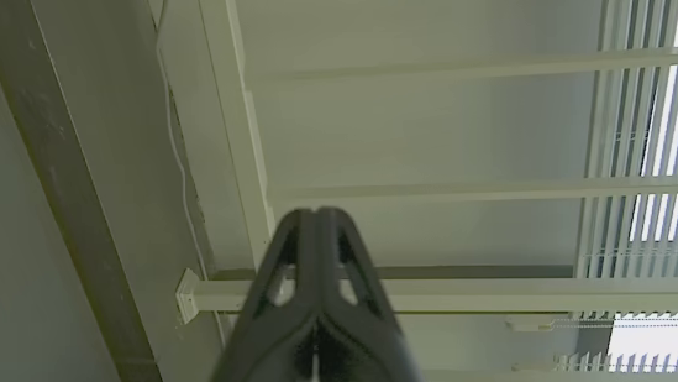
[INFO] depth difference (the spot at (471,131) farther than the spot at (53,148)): 0.36 meters
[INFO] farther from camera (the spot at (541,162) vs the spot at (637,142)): the spot at (541,162)
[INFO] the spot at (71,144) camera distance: 0.71 meters
